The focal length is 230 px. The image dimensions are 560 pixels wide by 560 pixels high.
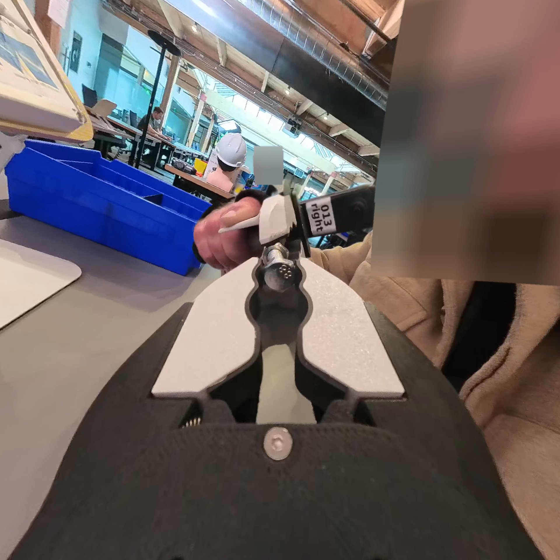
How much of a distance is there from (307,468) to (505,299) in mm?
302

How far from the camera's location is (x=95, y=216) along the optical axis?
0.360 meters

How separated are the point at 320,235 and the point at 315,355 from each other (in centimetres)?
22.4

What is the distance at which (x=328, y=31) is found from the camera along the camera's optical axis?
9.976ft

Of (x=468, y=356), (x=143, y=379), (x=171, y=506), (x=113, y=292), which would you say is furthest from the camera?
(x=113, y=292)

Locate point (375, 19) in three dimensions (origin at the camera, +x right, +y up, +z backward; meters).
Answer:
(1.270, 3.451, -3.114)

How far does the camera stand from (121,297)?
0.983 feet

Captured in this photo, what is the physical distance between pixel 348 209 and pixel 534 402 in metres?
0.227

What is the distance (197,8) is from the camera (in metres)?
3.189

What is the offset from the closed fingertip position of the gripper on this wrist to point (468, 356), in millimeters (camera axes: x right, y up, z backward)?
(201, -92, -108)

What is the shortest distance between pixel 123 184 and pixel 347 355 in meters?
0.623

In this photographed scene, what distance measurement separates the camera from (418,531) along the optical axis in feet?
0.126

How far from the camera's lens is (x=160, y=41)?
2930 mm

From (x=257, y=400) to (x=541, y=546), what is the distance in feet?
0.705

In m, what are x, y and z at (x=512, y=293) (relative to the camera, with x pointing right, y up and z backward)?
(0.236, -0.014, -0.238)

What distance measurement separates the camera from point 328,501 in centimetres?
4.1

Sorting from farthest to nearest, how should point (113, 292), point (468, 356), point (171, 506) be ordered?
point (113, 292) → point (468, 356) → point (171, 506)

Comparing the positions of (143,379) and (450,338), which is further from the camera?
(450,338)

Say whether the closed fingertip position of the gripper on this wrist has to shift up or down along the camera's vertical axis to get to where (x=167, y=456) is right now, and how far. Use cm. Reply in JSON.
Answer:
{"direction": "down", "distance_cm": 4.6}

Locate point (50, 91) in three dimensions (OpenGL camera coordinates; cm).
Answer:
(-22.7, 18.7, -23.3)

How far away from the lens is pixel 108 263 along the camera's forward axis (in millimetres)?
349

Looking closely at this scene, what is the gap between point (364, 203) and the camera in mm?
244

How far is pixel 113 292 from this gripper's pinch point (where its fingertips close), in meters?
0.267

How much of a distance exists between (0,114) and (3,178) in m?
0.399

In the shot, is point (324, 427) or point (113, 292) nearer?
point (324, 427)

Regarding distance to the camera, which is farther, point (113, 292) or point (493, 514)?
point (113, 292)

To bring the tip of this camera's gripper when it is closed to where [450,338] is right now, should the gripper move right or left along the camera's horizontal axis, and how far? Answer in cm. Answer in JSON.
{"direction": "right", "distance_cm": 18.5}
